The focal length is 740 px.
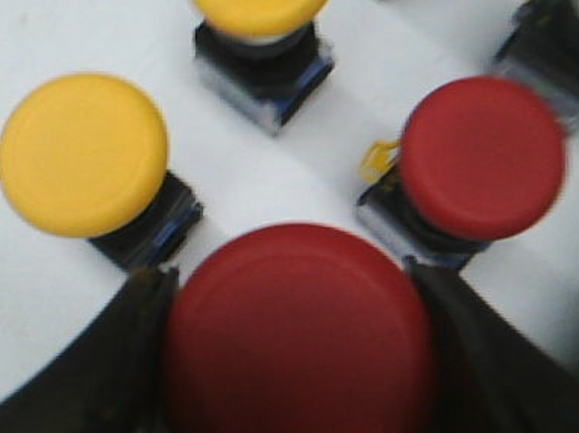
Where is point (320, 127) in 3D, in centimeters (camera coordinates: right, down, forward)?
(1.0, -3.0, 24.9)

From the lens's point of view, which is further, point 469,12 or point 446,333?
point 469,12

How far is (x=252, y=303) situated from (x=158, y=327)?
1.3 cm

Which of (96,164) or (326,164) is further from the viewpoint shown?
(326,164)

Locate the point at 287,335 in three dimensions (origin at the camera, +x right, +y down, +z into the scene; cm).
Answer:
(0.0, 1.5, 9.9)

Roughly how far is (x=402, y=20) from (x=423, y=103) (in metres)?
0.094

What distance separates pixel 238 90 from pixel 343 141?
0.137ft

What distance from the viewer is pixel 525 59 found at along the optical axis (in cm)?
22.3

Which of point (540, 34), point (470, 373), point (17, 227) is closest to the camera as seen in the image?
point (470, 373)

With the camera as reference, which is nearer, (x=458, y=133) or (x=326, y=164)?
(x=458, y=133)

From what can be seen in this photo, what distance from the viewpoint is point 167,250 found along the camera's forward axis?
0.747ft

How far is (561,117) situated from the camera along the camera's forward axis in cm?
23.8

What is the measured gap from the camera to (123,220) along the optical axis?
0.172m

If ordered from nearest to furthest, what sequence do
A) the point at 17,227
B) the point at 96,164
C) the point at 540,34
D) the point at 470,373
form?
the point at 470,373 → the point at 96,164 → the point at 540,34 → the point at 17,227

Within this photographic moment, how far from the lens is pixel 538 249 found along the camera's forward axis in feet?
0.788

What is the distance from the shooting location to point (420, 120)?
17.1 cm

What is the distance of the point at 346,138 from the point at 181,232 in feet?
0.209

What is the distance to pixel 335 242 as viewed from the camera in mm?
104

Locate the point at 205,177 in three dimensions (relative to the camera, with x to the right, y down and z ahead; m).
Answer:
(-0.028, -0.013, 0.246)

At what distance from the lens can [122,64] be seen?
25.3cm

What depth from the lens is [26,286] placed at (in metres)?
0.237

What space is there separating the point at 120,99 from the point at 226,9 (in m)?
0.033

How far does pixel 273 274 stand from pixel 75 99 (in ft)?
0.303
